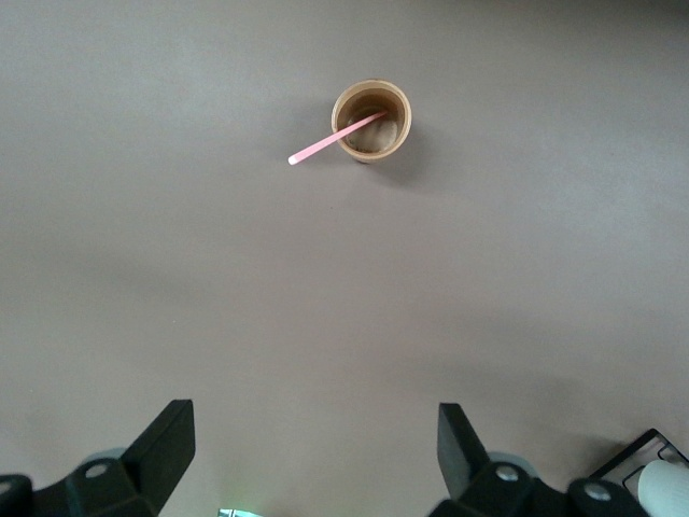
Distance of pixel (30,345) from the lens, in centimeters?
62.8 centimeters
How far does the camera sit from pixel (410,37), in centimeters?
52.5 centimeters
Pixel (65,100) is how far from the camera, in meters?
0.558 meters
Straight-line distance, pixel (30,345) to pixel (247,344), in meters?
0.335 meters
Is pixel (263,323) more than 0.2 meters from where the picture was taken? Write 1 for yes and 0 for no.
1
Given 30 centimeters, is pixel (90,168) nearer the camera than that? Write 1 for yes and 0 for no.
0
